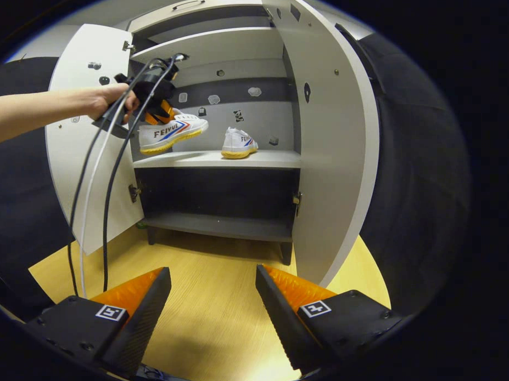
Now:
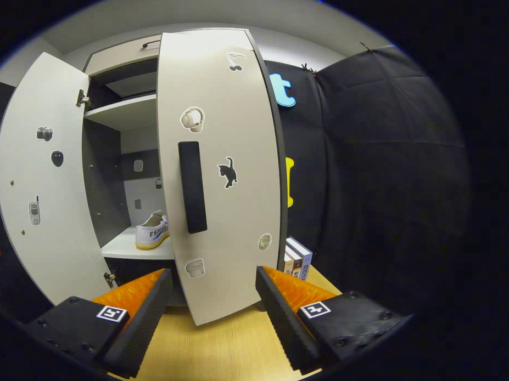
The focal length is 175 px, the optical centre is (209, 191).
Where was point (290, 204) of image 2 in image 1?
hidden
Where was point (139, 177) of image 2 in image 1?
[184, 106]
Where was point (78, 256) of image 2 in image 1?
[107, 161]
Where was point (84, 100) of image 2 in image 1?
[129, 46]
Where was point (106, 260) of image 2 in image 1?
[137, 171]
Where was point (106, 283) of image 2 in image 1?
[130, 197]
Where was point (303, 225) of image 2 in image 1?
hidden
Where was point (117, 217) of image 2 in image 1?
hidden
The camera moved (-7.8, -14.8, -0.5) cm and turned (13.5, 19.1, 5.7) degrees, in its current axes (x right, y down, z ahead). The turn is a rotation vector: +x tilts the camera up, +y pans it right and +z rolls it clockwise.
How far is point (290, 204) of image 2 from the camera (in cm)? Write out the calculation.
Match in image 1: hidden, so can't triangulate
Estimated depth ≈ 92.6 cm
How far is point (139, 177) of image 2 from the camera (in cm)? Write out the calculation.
Match in image 1: (184, 106)
Lens distortion: too large to triangulate
Estimated depth ≈ 64.4 cm
